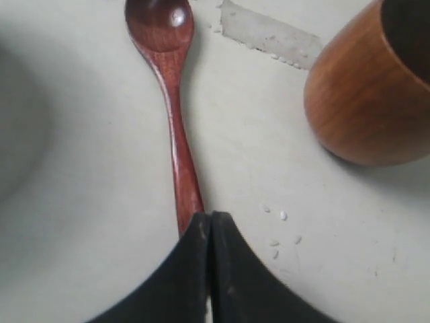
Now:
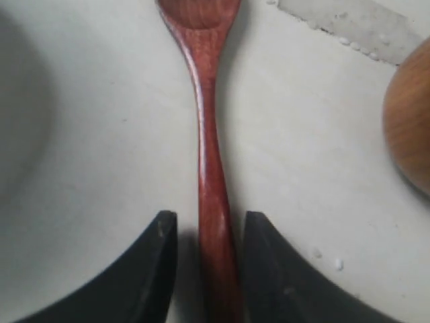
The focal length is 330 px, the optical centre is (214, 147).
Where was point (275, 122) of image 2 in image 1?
[227, 116]
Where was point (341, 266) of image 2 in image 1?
[285, 217]
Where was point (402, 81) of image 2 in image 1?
[311, 77]
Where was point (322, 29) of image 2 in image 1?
[257, 48]
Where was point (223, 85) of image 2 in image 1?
[185, 92]
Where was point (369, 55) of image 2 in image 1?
[293, 65]
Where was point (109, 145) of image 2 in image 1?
[100, 141]
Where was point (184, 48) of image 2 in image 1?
[153, 66]
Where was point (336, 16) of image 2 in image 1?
[267, 38]
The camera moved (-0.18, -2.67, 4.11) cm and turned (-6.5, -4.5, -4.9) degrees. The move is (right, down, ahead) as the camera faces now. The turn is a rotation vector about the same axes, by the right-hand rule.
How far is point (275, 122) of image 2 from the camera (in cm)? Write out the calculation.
Match in image 1: (227, 116)
Lens distortion: small
Corrected for the turn = (227, 116) rotated by (6.5, 4.5, 4.9) degrees = (258, 80)
Disparity in y = 80 - 122 = -42 px
Pixels from centre = 80 - 147 = -67 px
Depth = (focal length * move down - pixels from centre * move ahead) / disparity = (330 * (-2.67) - (-67) * 4.11) / (-42) = (-881.1 - (-275.37)) / (-42) = -605.73 / (-42) = 14.4 cm
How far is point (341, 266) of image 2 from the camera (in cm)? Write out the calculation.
Match in image 1: (285, 217)
Lens distortion: small
Corrected for the turn = (285, 217) rotated by (6.5, 4.5, 4.9) degrees = (306, 187)
Disparity in y = 187 - 266 = -79 px
Pixels from centre = 187 - 147 = 40 px
Depth = (focal length * move down - pixels from centre * move ahead) / disparity = (330 * (-2.67) - 40 * 4.11) / (-79) = (-881.1 - 164.4) / (-79) = -1045.5 / (-79) = 13.2 cm
